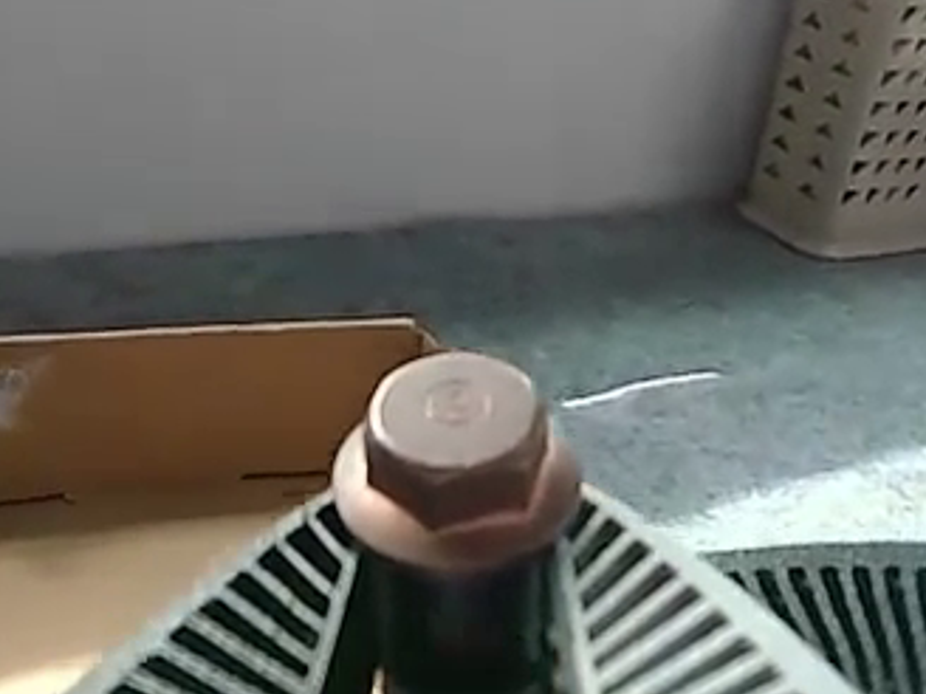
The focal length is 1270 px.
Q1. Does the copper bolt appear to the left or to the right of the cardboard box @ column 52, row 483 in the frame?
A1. right

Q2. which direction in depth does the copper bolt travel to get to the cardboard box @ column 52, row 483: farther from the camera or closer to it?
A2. farther

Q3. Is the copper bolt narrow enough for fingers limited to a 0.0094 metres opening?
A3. Nope

